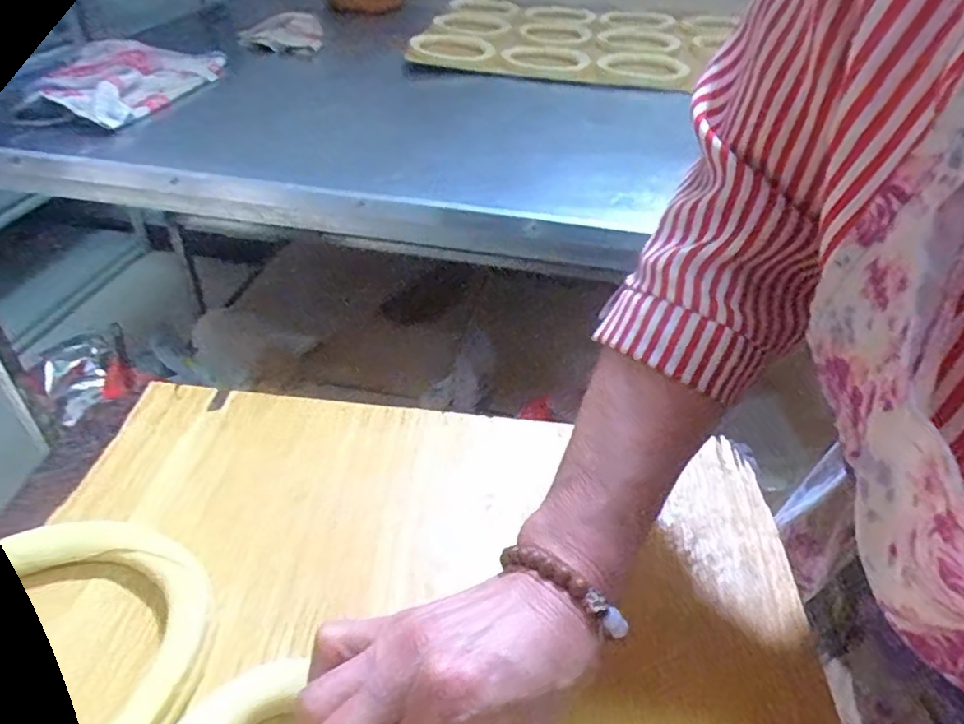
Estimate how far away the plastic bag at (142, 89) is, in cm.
83.6
